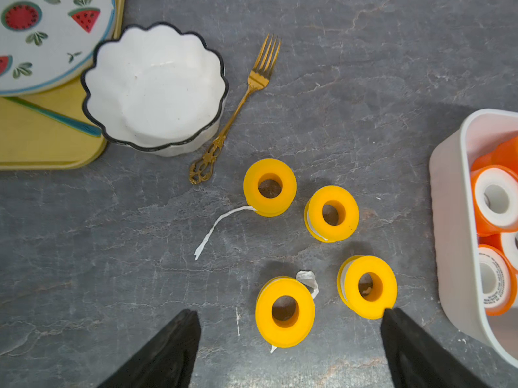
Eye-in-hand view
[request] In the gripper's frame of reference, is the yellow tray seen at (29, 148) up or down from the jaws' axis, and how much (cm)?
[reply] up by 2.1
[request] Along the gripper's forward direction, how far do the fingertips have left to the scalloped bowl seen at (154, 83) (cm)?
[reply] 22.9
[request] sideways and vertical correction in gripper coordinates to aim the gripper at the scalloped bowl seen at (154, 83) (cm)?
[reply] left by 16.2, up by 7.8
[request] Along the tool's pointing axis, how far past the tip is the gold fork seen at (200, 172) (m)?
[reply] 0.175
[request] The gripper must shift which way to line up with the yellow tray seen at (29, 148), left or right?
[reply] left
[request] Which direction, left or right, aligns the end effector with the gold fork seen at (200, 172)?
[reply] left
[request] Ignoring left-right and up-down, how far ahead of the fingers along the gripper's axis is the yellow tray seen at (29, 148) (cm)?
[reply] 16.8
